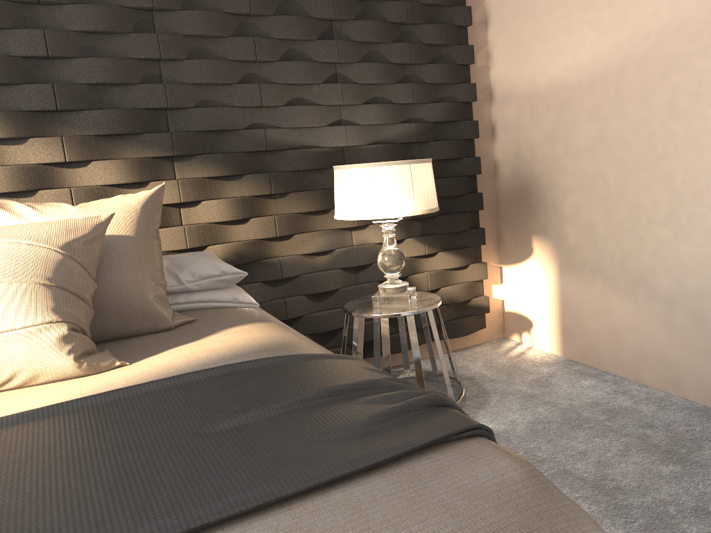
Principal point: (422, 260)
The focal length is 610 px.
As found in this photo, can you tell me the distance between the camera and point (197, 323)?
2025 mm

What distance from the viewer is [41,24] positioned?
233 centimetres

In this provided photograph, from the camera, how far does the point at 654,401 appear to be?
2.63 meters

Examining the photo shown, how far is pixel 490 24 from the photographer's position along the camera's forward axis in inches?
134

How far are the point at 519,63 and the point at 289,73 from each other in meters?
1.22

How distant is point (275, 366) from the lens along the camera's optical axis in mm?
1487

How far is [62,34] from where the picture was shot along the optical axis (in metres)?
2.34

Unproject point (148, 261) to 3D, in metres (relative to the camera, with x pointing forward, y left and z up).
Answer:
(1.97, 0.89, 0.00)

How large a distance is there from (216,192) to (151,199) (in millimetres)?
627

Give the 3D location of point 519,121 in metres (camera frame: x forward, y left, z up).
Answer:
(3.31, -0.53, 0.75)

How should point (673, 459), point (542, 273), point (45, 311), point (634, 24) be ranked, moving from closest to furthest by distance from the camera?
1. point (45, 311)
2. point (673, 459)
3. point (634, 24)
4. point (542, 273)

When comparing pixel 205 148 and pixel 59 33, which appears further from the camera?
pixel 205 148

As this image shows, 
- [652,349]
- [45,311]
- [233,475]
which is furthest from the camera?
[652,349]

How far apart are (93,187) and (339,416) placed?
5.95 ft

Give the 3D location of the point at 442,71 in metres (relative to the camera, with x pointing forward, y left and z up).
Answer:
(3.21, -0.11, 1.00)

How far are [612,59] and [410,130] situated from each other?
3.38 ft

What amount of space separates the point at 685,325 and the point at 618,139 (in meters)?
0.86

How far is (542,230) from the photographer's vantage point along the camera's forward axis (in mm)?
3281

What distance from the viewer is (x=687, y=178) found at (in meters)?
2.47

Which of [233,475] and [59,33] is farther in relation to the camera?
[59,33]

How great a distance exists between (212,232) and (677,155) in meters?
2.01

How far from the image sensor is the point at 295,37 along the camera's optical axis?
2794mm

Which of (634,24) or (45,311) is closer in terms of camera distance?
(45,311)
